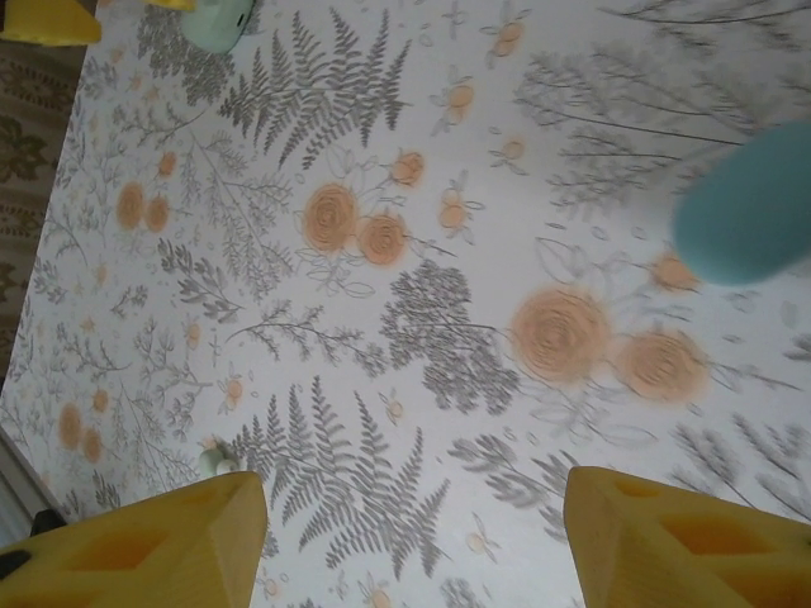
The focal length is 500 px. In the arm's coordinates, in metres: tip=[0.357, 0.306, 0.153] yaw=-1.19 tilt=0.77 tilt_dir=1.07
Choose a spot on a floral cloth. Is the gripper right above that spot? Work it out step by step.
Floral cloth: pixel (356, 250)
Spot straight below the gripper: (582, 420)
Offset right in the image ≈ -0.116 m
Offset up in the image ≈ 0.089 m
Image right, in the arm's axes = (cos(yaw), sin(yaw)) = (cos(-1.19), sin(-1.19)) = (0.372, -0.928)
Image up, in the arm's axes = (-sin(yaw), cos(yaw)) = (0.928, 0.372)
Move = offset right × image right + offset up × image up = -0.116 × (0.372, -0.928) + 0.089 × (0.928, 0.372) = (0.039, 0.141) m
Goal = tip + move = (0.357, 0.306) + (0.039, 0.141) = (0.396, 0.447) m
Length of the move = √(0.039² + 0.141²) = 0.146 m
Lined up (within 0.02 m)? 0.146 ≥ 0.02, so no
